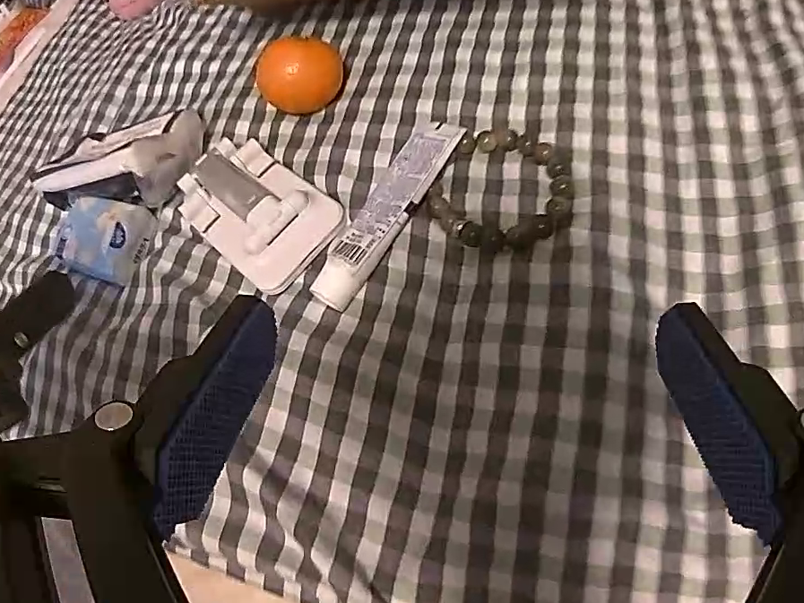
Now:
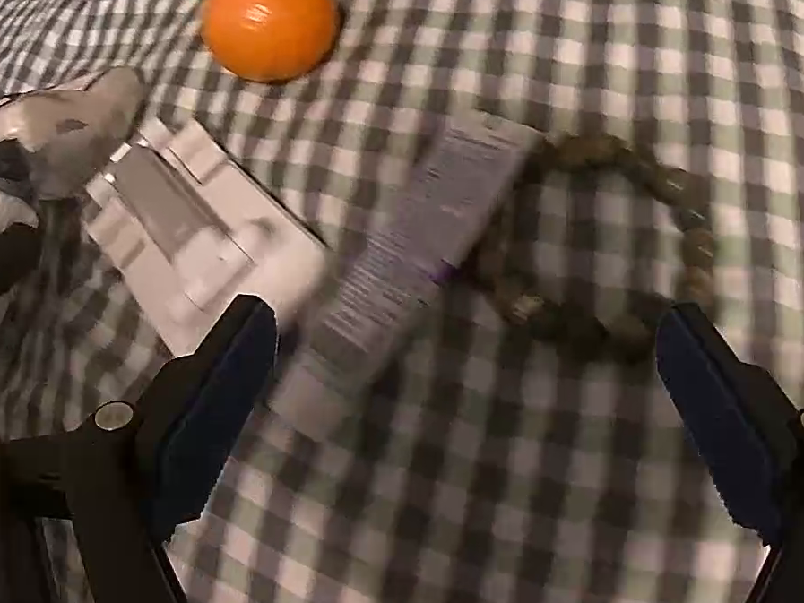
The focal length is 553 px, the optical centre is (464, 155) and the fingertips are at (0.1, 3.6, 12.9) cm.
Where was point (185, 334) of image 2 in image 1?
[256, 258]
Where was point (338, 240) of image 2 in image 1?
[348, 200]
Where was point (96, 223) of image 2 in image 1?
[185, 205]
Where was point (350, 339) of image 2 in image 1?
[359, 245]
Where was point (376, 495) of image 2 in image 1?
[374, 342]
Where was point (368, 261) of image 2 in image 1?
[367, 207]
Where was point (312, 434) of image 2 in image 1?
[336, 306]
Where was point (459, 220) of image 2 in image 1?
[419, 180]
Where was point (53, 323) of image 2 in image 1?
[149, 275]
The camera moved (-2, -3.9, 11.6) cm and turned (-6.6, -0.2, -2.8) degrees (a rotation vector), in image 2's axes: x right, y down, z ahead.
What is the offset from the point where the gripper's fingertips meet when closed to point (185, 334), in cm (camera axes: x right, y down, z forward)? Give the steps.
Same point in image 1: (256, 258)
Lens distortion: too large to triangulate
Depth by eye ≈ 15.7 cm
Right of the camera ≈ -9.1 cm
Down from the camera ≈ 5.8 cm
Offset = (right, down, depth) - fingertips = (-9.1, 5.8, 15.7) - (0.1, 3.6, 12.9) = (-9.2, 2.2, 2.8) cm
If I closed now, would that point be between the fingertips? no
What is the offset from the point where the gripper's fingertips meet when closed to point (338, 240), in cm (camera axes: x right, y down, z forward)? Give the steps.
Same point in image 1: (348, 200)
Lens distortion: small
With the camera's turn undone = (348, 200) rotated by (6.6, 0.2, 2.8) degrees = (350, 131)
Shift in y = 131 - 240 = -109 px
Pixels from centre = 131 - 155 = -24 px
Depth = (focal length * move down - pixels from centre * move ahead) / shift = (553 * (-3.9) - (-24) * 11.6) / (-109) = (-2156.7 - (-278.4)) / (-109) = -1878.3 / (-109) = 17.2 cm
Right of the camera = (x - centre x) * depth / focal length = (338 - 464) * 17.2 / 553 = -3.9 cm
Down from the camera = (y - centre y) * depth / focal length = (240 - 155) * 17.2 / 553 = 2.6 cm
Offset = (right, down, depth) - fingertips = (-3.9, 2.6, 17.2) - (0.1, 3.6, 12.9) = (-4.0, -1.0, 4.3) cm
If I closed now, would that point be between the fingertips? no
